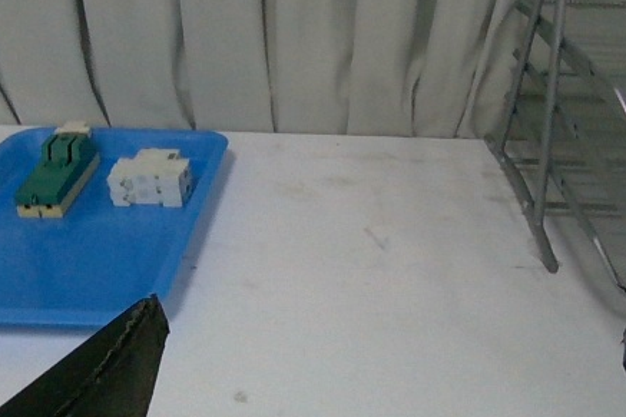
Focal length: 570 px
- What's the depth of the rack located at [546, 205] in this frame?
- 60.9 cm
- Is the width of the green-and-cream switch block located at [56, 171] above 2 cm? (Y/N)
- Y
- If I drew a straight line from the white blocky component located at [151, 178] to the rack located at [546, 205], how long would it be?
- 41.8 cm
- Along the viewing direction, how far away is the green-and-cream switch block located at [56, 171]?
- 61.2 cm
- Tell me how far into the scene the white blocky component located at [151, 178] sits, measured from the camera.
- 59.4 cm
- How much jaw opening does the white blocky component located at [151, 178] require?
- 8.5 cm
